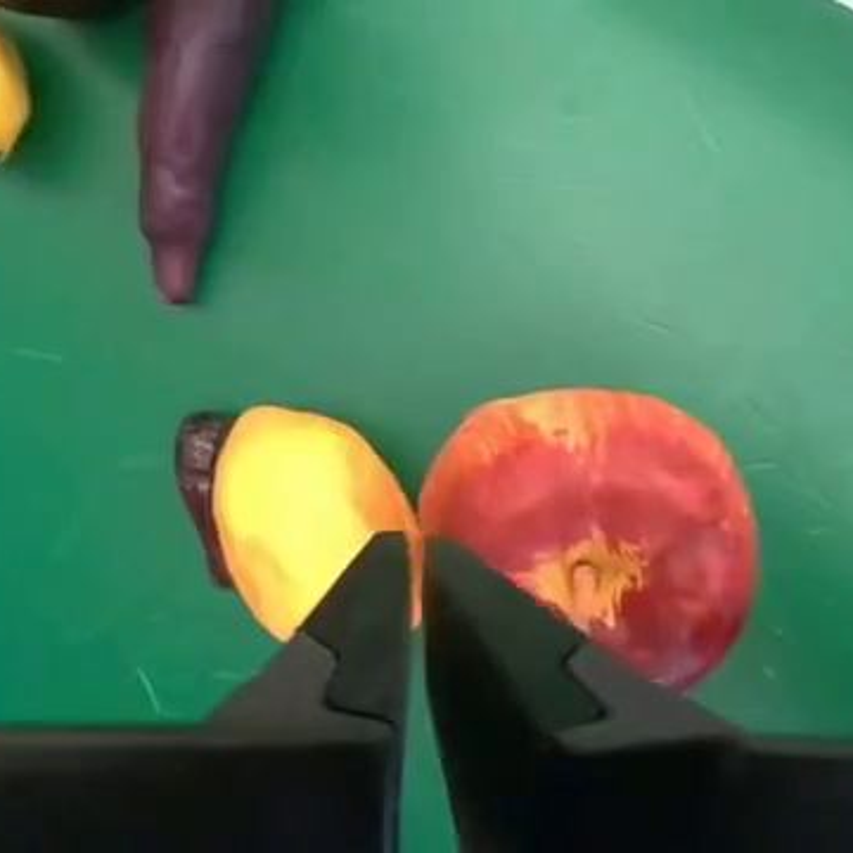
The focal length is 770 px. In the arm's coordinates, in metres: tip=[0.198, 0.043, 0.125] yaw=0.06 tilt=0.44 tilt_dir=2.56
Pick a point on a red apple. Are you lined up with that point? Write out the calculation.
Red apple: pixel (603, 522)
Spot straight below the gripper: (491, 498)
Gap right in the image ≈ 0.022 m
Gap up in the image ≈ -0.003 m
Image right, in the arm's axes = (cos(yaw), sin(yaw)) = (cos(0.06), sin(0.06)) = (0.998, 0.060)
Image up, in the arm's axes = (-sin(yaw), cos(yaw)) = (-0.060, 0.998)
Move = gap right × image right + gap up × image up = 0.022 × (0.998, 0.060) + (-0.003) × (-0.060, 0.998) = (0.022, -0.002) m
Target = tip + move = (0.198, 0.043) + (0.022, -0.002) = (0.220, 0.041) m
Length of the move = √(0.022² + (-0.002)²) = 0.022 m
Lined up (within 0.02 m)? 0.022 ≥ 0.02, so no
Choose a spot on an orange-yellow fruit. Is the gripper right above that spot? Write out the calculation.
Orange-yellow fruit: pixel (294, 503)
Spot straight below the gripper: (491, 498)
Gap right in the image ≈ -0.056 m
Gap up in the image ≈ -0.010 m
Image right, in the arm's axes = (cos(yaw), sin(yaw)) = (cos(0.06), sin(0.06)) = (0.998, 0.060)
Image up, in the arm's axes = (-sin(yaw), cos(yaw)) = (-0.060, 0.998)
Move = gap right × image right + gap up × image up = -0.056 × (0.998, 0.060) + (-0.010) × (-0.060, 0.998) = (-0.055, -0.013) m
Target = tip + move = (0.198, 0.043) + (-0.055, -0.013) = (0.143, 0.030) m
Length of the move = √((-0.055)² + (-0.013)²) = 0.057 m
Lined up (within 0.02 m)? 0.057 ≥ 0.02, so no
